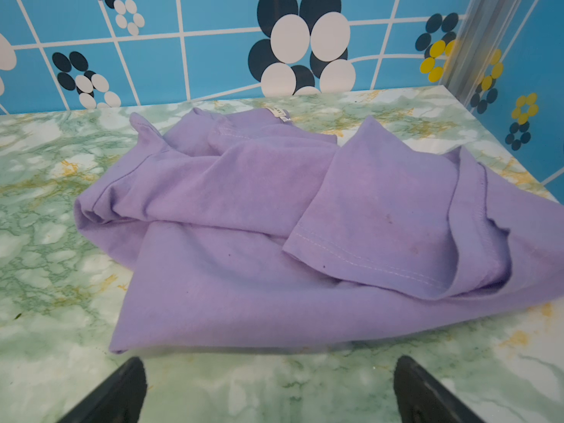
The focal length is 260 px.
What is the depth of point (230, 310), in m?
0.140
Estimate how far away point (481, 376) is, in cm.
14.7
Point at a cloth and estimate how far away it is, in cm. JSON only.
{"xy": [284, 238], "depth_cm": 19.6}
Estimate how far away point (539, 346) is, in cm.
15.5
